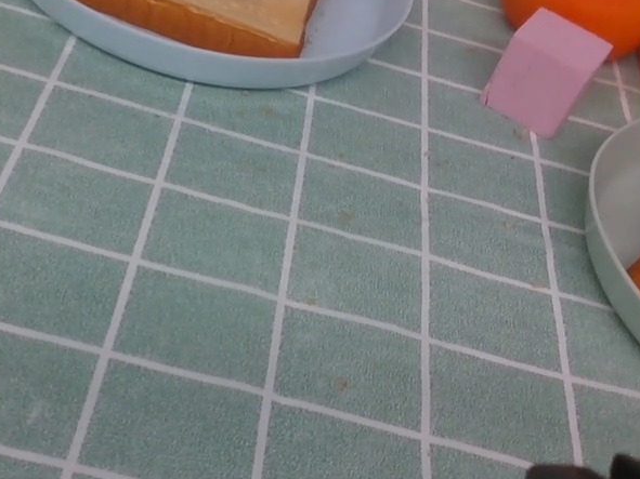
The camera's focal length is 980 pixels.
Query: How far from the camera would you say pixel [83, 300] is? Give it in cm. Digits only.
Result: 28.7
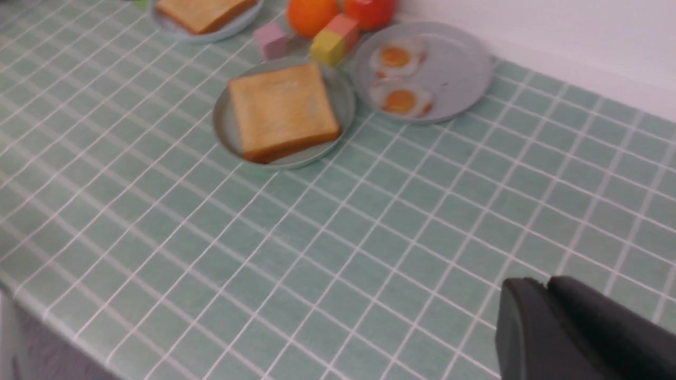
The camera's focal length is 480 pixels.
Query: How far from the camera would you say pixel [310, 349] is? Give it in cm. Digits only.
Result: 47.8
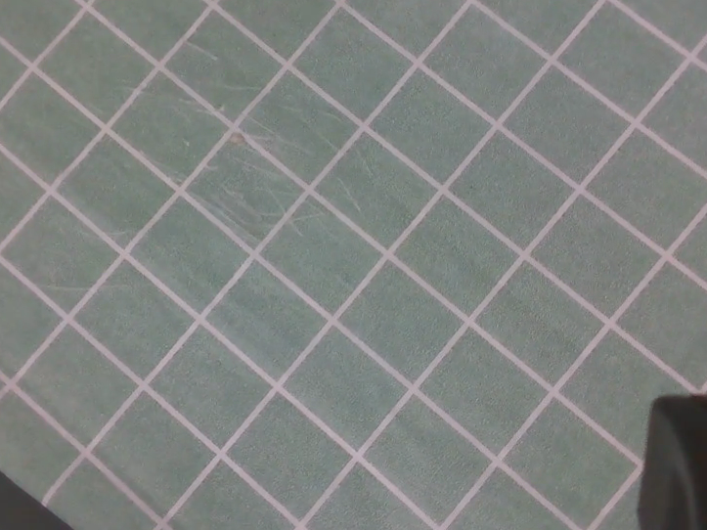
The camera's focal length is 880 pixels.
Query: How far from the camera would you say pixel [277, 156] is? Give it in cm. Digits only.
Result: 42.3
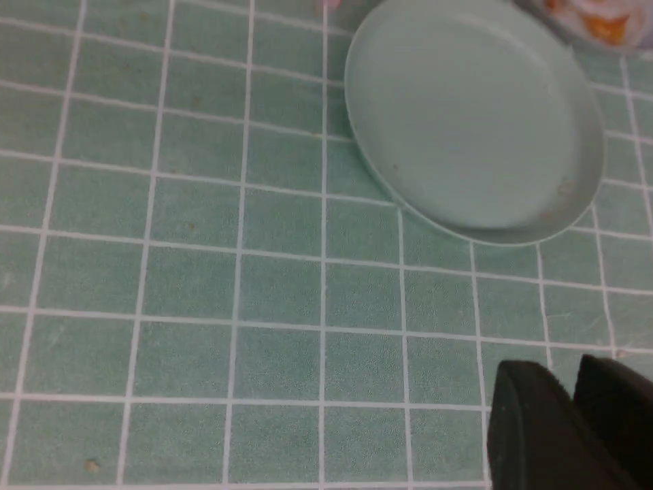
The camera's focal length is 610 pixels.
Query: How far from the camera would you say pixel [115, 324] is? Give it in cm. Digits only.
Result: 30.6
